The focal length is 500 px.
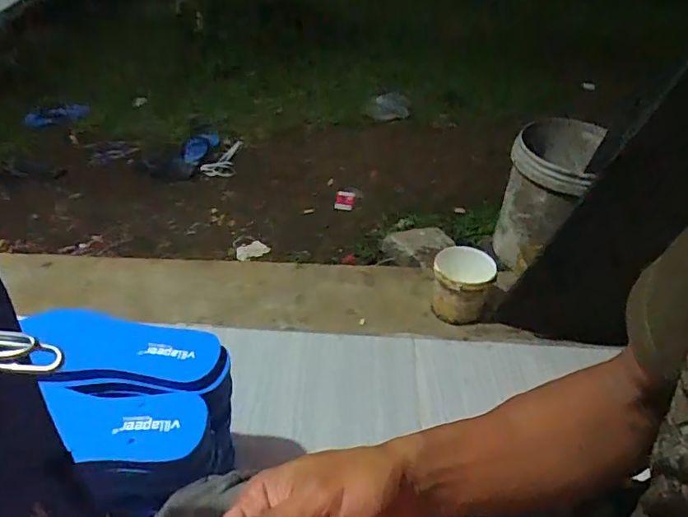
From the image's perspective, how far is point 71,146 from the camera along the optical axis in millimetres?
2192

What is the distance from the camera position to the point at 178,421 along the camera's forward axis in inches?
19.32

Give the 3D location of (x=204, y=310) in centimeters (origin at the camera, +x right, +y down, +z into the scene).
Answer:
(-30.6, 11.5, 109.7)

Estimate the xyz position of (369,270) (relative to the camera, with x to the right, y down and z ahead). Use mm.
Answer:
(58, 28, 1165)

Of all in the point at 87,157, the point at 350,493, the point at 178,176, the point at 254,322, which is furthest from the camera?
the point at 87,157

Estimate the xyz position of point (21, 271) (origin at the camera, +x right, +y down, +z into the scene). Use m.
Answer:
(-0.718, 0.028, 1.115)

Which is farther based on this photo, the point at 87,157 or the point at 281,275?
the point at 87,157

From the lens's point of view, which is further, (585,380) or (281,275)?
(281,275)

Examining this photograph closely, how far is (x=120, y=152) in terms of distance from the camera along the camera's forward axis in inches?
86.22

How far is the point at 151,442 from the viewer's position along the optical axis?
0.474 m

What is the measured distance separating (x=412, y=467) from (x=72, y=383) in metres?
0.413

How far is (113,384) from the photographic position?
540 millimetres

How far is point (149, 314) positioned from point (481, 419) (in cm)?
91.1

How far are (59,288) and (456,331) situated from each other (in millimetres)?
867

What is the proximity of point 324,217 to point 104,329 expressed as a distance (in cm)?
112.0

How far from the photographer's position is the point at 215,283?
113.3 cm

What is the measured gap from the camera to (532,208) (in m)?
1.287

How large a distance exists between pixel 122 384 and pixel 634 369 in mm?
485

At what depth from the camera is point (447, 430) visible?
1.006ft

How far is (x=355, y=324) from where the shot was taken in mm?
1072

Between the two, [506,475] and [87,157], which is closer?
[506,475]

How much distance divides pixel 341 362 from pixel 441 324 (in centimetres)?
30.6

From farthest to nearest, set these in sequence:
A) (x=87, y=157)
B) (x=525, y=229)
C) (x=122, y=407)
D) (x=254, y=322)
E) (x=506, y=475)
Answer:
(x=87, y=157), (x=525, y=229), (x=254, y=322), (x=122, y=407), (x=506, y=475)
